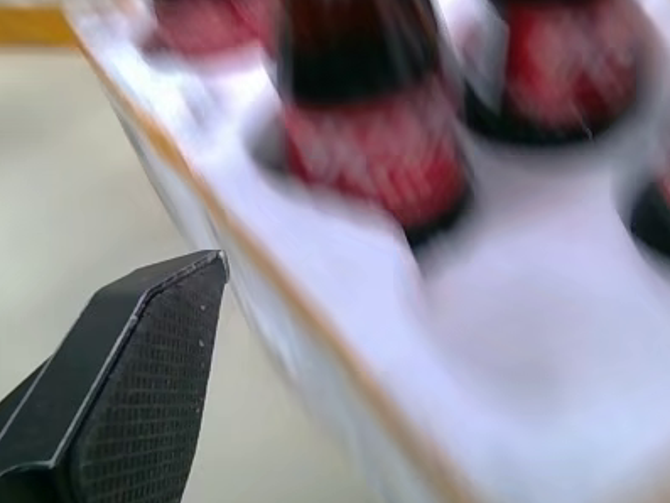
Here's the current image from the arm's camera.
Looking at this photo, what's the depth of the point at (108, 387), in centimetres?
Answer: 6.5
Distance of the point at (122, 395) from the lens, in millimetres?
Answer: 67
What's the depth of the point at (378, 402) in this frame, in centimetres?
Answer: 12.3
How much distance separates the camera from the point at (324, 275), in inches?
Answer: 5.7
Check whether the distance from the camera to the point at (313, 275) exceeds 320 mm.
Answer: no
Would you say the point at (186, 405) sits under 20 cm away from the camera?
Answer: yes
